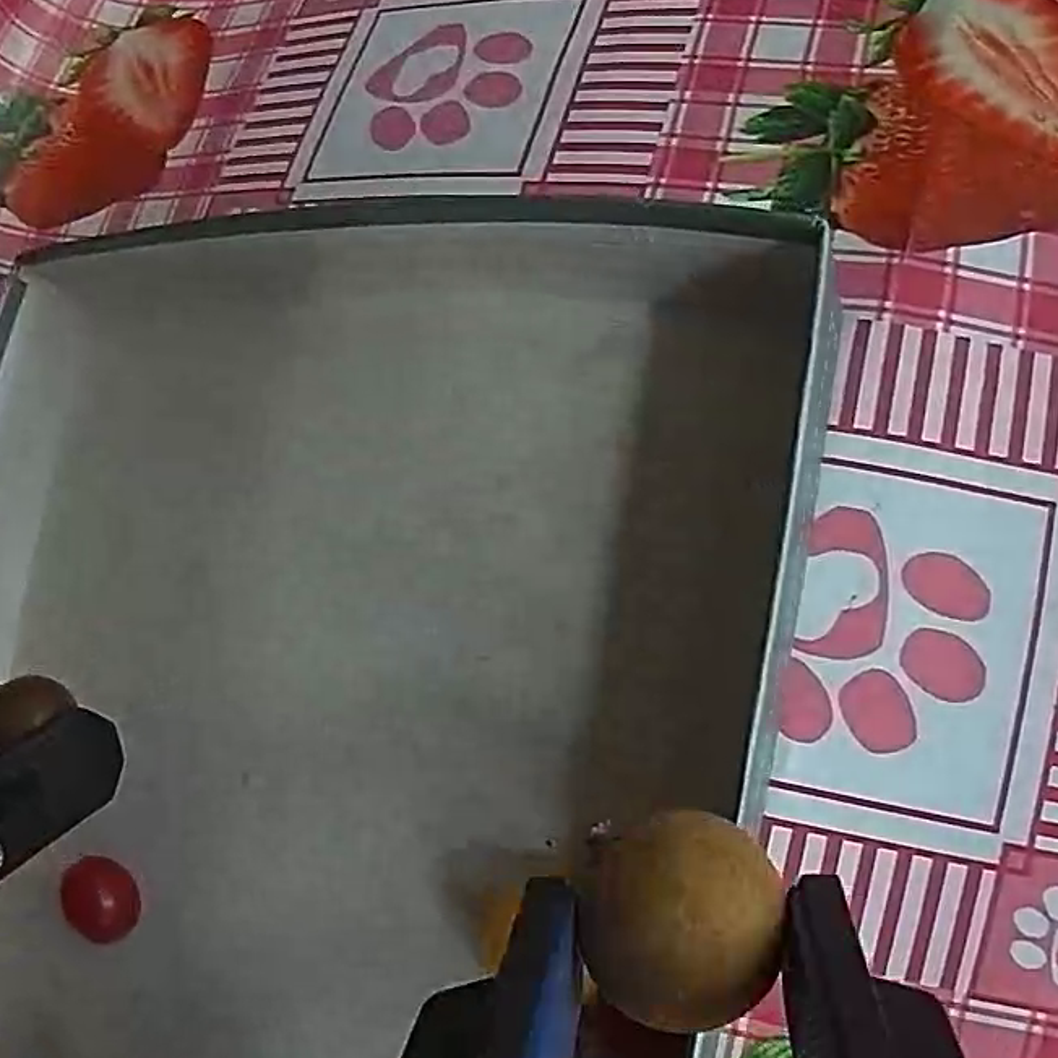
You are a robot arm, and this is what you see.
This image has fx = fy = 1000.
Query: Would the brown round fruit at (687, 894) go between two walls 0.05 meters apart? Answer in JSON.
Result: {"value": true}
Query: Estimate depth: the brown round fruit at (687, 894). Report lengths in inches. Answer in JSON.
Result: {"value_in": 4.2}
